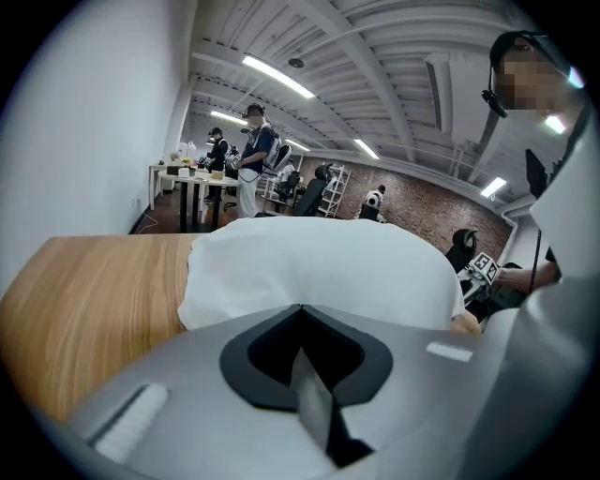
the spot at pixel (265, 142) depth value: 1.40 m
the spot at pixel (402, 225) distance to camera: 3.73 m
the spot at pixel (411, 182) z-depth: 3.46 m
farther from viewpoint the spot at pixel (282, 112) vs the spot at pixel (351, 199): the spot at pixel (351, 199)
